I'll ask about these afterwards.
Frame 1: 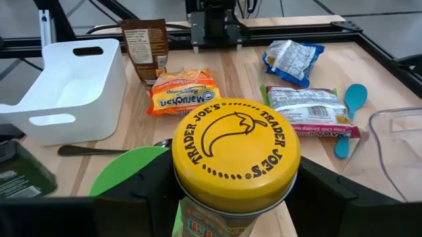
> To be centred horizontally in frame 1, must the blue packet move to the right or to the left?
Left
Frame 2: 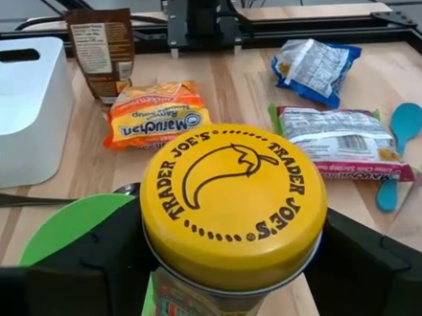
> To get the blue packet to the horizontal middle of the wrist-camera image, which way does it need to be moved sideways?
Left
